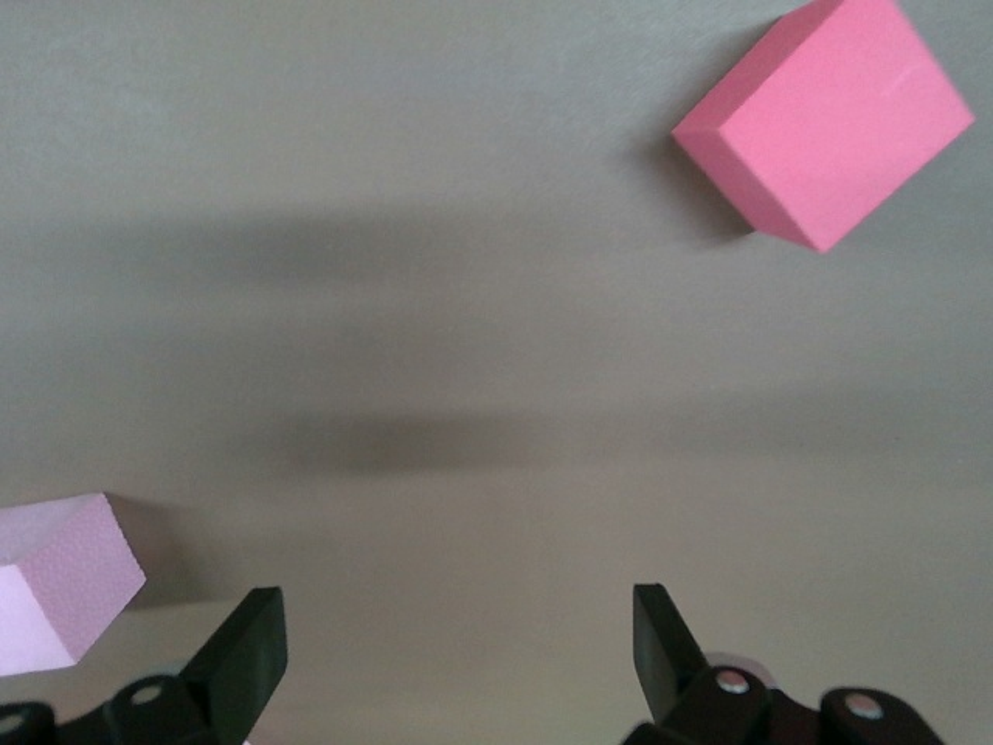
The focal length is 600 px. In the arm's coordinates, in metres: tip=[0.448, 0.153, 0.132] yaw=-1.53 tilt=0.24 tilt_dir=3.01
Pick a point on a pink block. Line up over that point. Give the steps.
Pink block: pixel (55, 584)
Where the gripper would land: (485, 402)
Gap right in the picture ~ -0.198 m
Gap up in the picture ~ -0.070 m
Picture right, in the arm's axes = (cos(yaw), sin(yaw)) = (cos(-1.53), sin(-1.53)) = (0.041, -0.999)
Picture up, in the arm's axes = (-sin(yaw), cos(yaw)) = (0.999, 0.041)
Move = gap right * picture right + gap up * picture up = -0.198 * (0.041, -0.999) + (-0.070) * (0.999, 0.041) = (-0.078, 0.195) m
Target = tip + move = (0.448, 0.153) + (-0.078, 0.195) = (0.370, 0.348) m
Distance to move = sqrt((-0.078)**2 + 0.195**2) = 0.210 m
Lined up to begin with (within 0.02 m)? 0.210 >= 0.02, so no
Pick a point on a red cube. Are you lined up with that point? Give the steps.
Red cube: pixel (823, 117)
Where the gripper would land: (485, 402)
Gap right in the picture ~ 0.113 m
Gap up in the picture ~ 0.122 m
Picture right, in the arm's axes = (cos(yaw), sin(yaw)) = (cos(-1.53), sin(-1.53)) = (0.041, -0.999)
Picture up, in the arm's axes = (-sin(yaw), cos(yaw)) = (0.999, 0.041)
Move = gap right * picture right + gap up * picture up = 0.113 * (0.041, -0.999) + 0.122 * (0.999, 0.041) = (0.127, -0.108) m
Target = tip + move = (0.448, 0.153) + (0.127, -0.108) = (0.575, 0.045) m
Distance to move = sqrt(0.127**2 + (-0.108)**2) = 0.167 m
Lined up (within 0.02 m)? 0.167 >= 0.02, so no
